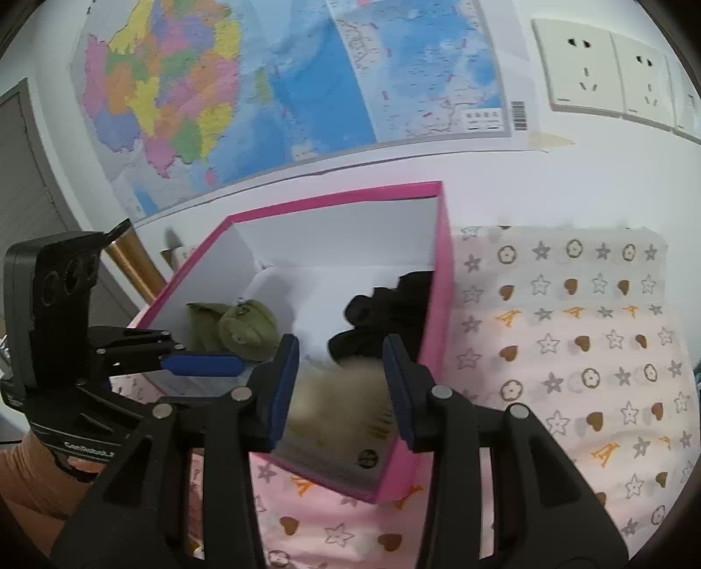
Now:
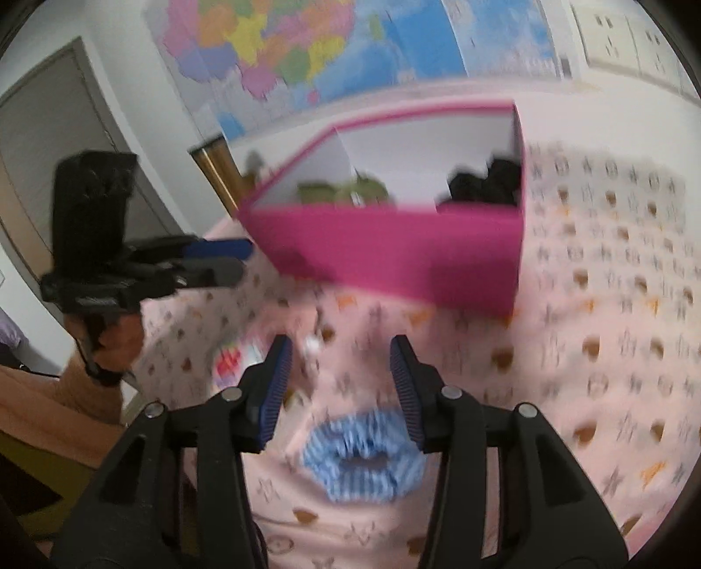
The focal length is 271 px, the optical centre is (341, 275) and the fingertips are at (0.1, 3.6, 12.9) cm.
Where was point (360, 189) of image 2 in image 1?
[241, 324]
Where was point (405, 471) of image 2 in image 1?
out of view
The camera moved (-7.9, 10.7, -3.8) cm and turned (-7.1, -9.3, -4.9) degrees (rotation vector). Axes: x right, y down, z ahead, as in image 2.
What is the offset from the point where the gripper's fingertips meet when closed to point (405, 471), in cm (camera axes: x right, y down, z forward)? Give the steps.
In image 1: out of view, so can't triangulate
Depth ≈ 12.5 cm
Right of the camera ≈ 3.8 cm
Down from the camera ≈ 11.6 cm
Offset = (right, down, depth) - fingertips = (3.8, 11.6, 12.5) - (0.1, 3.6, 12.9) = (3.7, 8.0, -0.4) cm
Between the fingers? no
